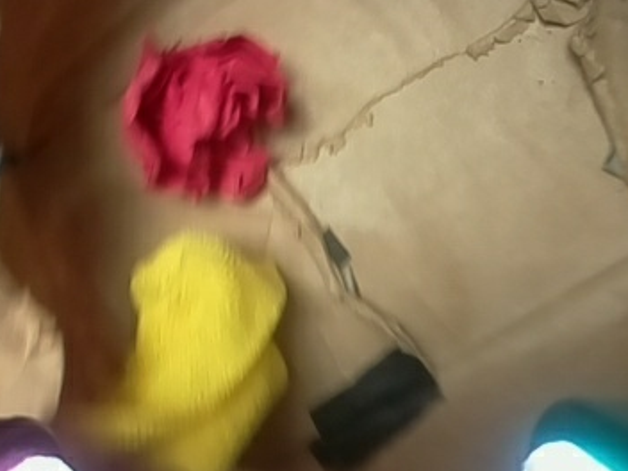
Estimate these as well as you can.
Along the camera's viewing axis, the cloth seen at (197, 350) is 17 centimeters out.
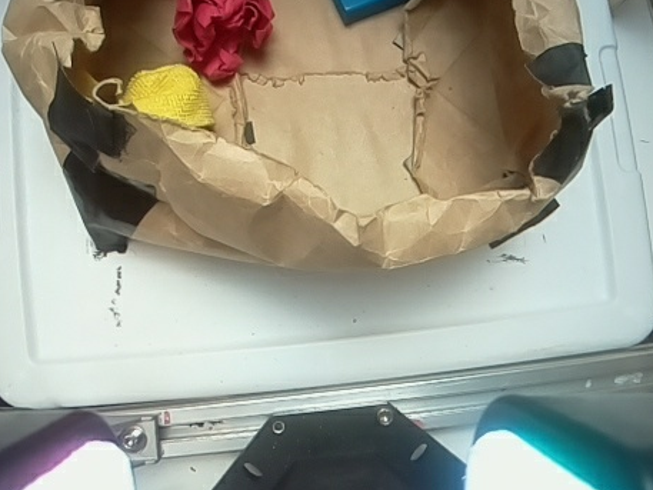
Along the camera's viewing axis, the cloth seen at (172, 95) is 23 centimeters out.
